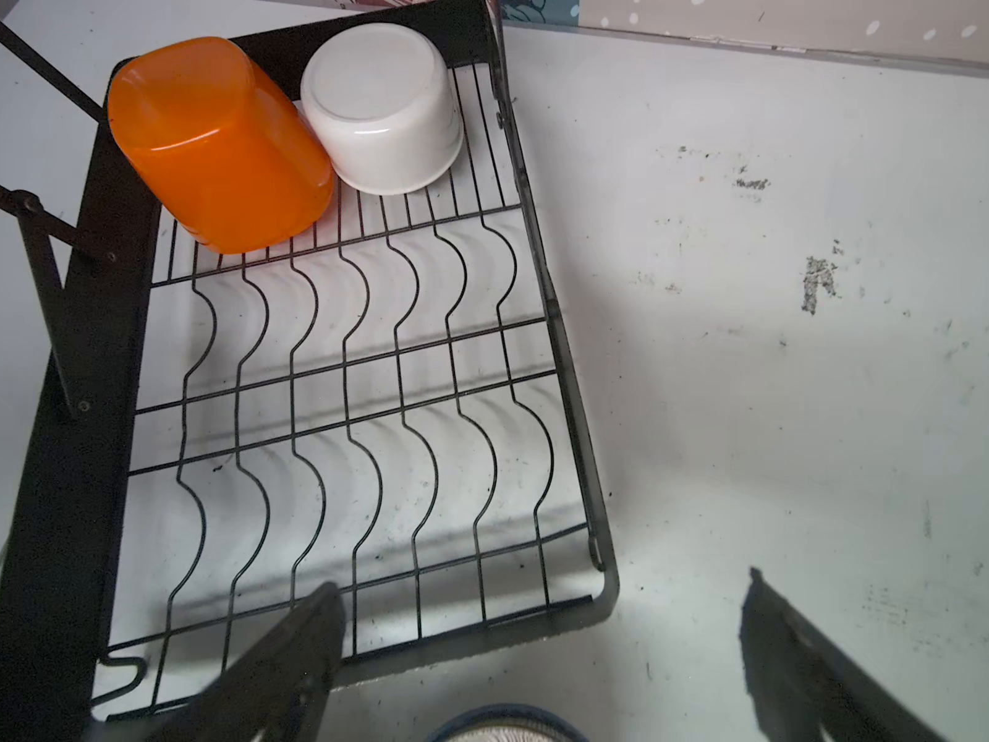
the white bowl depth estimate (meters)	0.277
the white bowl aperture needed (meters)	0.095
the dish rack z-depth (meters)	0.274
